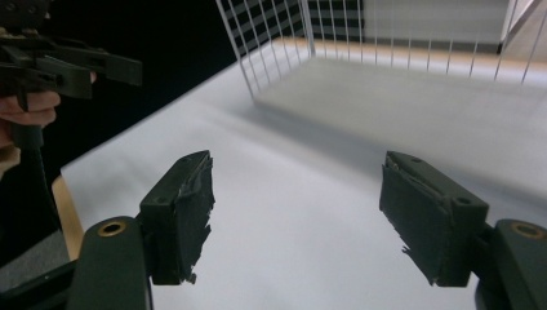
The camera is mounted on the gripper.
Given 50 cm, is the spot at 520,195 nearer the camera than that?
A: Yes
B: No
A: Yes
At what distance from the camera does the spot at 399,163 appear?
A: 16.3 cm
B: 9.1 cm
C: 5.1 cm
B: 9.1 cm
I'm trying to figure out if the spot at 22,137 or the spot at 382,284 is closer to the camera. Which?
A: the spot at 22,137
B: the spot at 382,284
B: the spot at 382,284
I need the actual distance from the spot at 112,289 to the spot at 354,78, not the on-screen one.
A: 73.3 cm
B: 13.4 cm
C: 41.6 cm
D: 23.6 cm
C: 41.6 cm
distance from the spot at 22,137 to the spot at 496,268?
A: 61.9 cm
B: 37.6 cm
B: 37.6 cm
